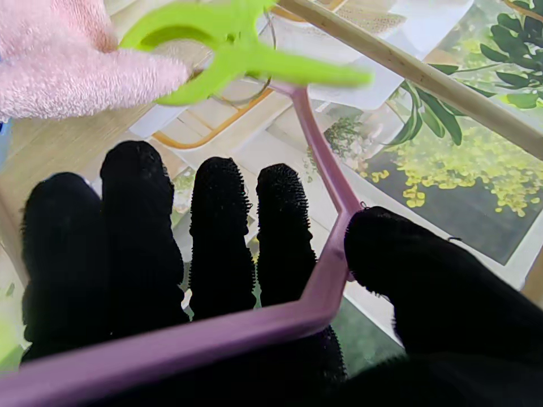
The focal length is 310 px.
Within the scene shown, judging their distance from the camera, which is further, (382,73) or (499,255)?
(382,73)

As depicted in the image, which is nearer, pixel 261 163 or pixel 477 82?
pixel 261 163

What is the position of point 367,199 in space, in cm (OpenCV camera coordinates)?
(11.8, -0.5, 40.2)

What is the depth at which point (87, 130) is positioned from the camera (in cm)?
33.8

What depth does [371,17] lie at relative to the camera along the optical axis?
529mm

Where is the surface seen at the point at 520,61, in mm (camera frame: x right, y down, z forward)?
(362, -208, 491)

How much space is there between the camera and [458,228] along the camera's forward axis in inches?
15.14

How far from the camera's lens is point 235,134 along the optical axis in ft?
1.479

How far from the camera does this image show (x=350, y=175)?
417mm

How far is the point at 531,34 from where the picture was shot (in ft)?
1.644

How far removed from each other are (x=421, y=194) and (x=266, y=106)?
9.74 inches

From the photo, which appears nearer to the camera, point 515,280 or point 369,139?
point 515,280

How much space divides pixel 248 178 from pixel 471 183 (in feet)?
0.914

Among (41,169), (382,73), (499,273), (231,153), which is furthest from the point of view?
(382,73)

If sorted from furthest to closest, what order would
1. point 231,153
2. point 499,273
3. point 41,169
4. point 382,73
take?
point 382,73, point 231,153, point 499,273, point 41,169

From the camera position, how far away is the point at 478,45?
504 mm

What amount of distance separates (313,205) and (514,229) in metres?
0.225

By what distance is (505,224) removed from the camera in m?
0.385

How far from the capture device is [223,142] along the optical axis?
0.445 m

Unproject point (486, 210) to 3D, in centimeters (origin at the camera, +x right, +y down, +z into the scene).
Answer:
(25.3, 0.8, 39.5)

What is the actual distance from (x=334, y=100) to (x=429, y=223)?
21.7cm

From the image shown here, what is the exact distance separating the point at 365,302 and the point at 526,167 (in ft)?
0.900

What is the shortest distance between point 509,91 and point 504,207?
0.625 ft
